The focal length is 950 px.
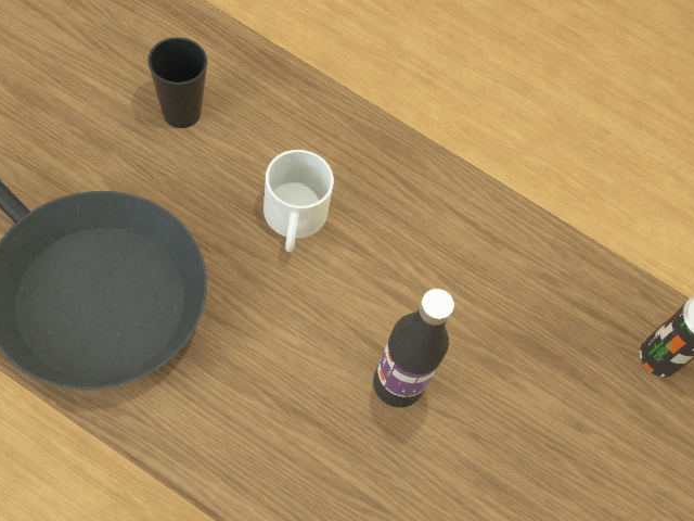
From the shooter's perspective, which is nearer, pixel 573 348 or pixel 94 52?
pixel 573 348

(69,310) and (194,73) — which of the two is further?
(194,73)

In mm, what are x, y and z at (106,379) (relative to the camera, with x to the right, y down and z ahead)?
(-261, 129, 1046)

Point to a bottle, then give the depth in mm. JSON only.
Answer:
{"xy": [414, 351], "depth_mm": 946}

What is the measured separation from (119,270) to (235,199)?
0.166 metres

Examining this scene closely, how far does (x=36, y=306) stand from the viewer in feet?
3.560

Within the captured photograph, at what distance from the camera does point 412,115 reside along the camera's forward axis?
80.92 inches

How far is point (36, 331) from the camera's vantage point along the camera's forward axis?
3.519 ft

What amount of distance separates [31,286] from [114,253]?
98mm

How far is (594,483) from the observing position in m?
1.070

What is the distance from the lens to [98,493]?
5.382ft

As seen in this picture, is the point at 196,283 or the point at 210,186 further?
the point at 210,186

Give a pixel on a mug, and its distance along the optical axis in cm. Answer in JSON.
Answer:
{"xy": [297, 188], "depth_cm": 119.0}

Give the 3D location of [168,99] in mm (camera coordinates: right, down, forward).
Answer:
(-213, -193, 1149)

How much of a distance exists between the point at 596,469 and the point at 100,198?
651 mm

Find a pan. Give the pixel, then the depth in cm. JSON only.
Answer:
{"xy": [85, 281], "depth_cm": 110.5}

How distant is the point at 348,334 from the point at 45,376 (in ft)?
1.105

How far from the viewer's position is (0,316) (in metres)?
1.053

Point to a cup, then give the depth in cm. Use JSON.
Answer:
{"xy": [179, 67], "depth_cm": 118.3}

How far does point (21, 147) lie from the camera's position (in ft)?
3.858

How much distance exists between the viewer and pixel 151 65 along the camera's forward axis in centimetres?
112.1
